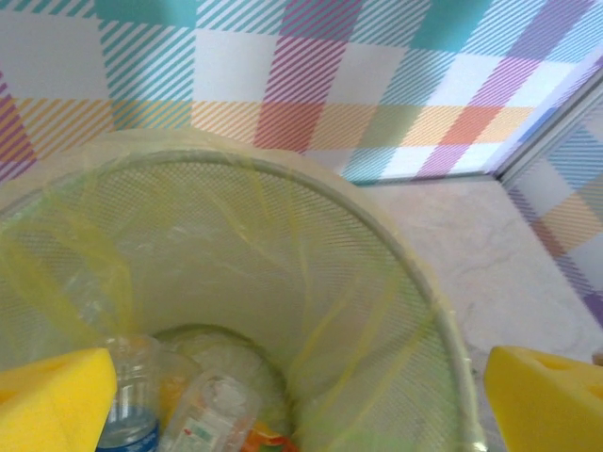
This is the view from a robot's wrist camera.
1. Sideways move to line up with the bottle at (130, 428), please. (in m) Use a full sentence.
I need to move sideways to line up with the bottle at (130, 428), and the move is 0.138 m left.
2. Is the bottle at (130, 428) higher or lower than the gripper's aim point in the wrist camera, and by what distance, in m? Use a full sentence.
For the arm to point straight at the bottle at (130, 428), its up/down shift in the gripper's own frame is 0.211 m down.
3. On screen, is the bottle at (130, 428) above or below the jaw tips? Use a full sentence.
The bottle at (130, 428) appears below the jaw tips in the picture.
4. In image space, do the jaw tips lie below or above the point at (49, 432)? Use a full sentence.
The jaw tips appear above the point at (49, 432) in the frame.
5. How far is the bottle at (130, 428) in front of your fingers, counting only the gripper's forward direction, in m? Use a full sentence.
Ignoring sideways offset, the bottle at (130, 428) is ahead of the fingertips along the tool axis by 0.132 m.
